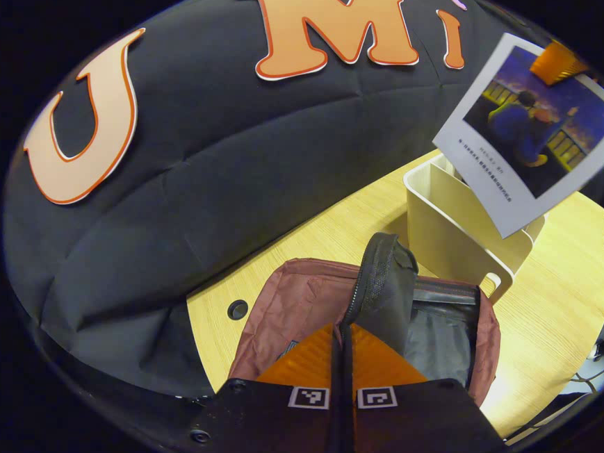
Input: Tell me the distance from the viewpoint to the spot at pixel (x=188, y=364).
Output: 41.1 cm
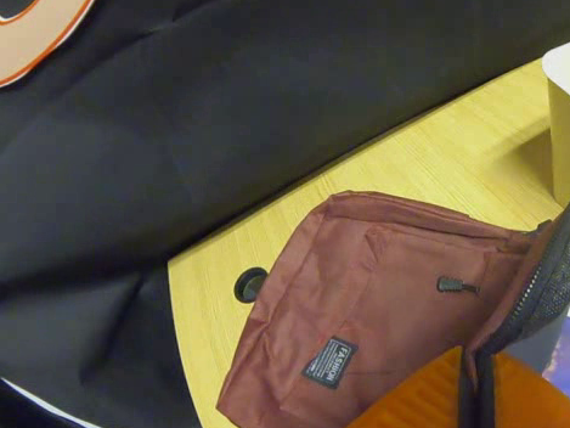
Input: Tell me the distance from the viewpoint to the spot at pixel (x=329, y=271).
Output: 34.9 cm
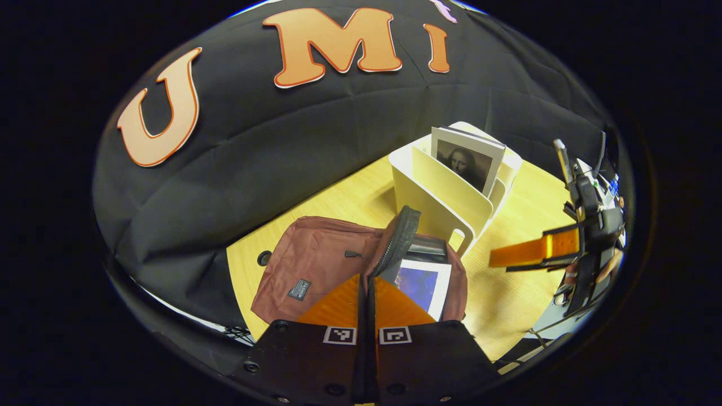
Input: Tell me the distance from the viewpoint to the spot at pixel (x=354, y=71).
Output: 31.6 cm
